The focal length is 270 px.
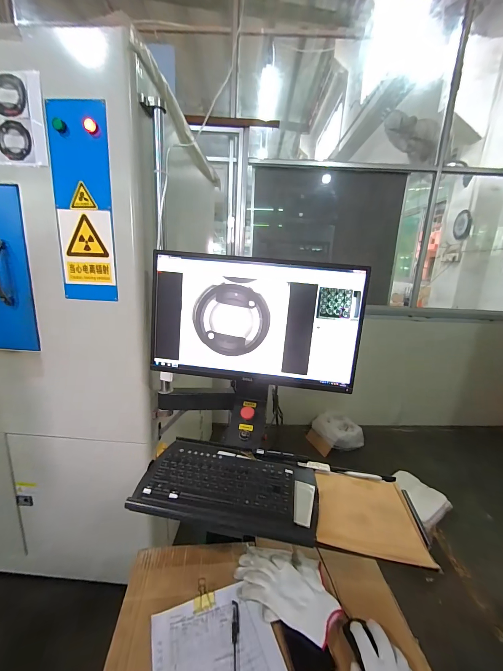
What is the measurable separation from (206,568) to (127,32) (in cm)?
123.5

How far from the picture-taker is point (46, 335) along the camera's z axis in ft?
2.79

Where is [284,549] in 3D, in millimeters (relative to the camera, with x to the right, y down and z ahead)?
(79, 509, 655)

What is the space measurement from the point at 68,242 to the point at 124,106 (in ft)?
1.24

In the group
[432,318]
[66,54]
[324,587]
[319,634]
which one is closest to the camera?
[319,634]

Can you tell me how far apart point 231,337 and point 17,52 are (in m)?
0.89

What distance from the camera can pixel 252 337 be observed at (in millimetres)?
716

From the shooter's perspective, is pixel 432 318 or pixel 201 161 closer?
pixel 201 161

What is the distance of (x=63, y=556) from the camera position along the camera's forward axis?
3.461ft

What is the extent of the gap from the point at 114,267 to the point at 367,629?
0.97 meters

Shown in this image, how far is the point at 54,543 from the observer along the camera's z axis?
1.05 meters

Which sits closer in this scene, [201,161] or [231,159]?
[201,161]

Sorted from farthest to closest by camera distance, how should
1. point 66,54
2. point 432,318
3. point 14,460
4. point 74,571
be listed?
point 432,318
point 74,571
point 14,460
point 66,54

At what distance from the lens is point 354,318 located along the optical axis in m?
0.68

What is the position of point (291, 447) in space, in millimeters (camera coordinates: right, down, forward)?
(303, 830, 2042)

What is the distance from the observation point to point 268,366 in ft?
2.40

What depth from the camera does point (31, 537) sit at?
1.02m

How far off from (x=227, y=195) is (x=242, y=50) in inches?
30.23

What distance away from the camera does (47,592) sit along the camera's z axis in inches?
44.20

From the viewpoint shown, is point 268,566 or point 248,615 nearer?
point 248,615

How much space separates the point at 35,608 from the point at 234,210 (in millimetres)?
2214

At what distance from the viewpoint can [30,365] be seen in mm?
918

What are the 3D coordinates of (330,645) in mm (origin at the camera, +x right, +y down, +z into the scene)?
(146, 566, 502)
